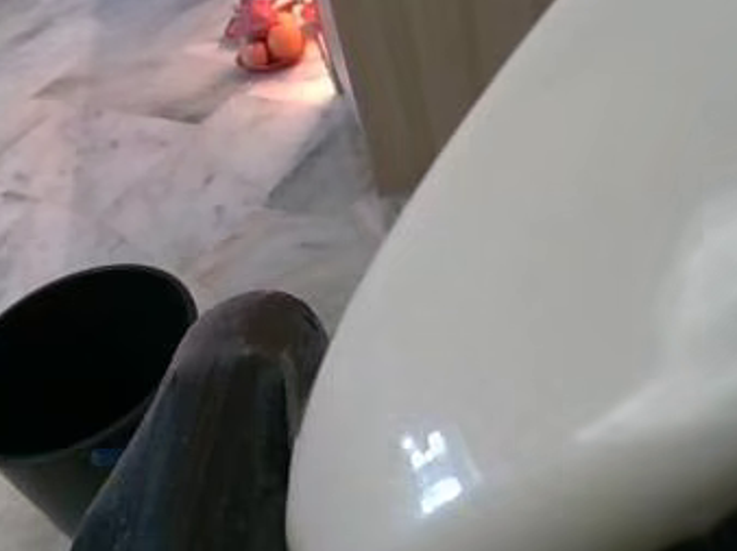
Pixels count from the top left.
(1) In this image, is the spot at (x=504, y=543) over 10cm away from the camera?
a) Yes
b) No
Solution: b)
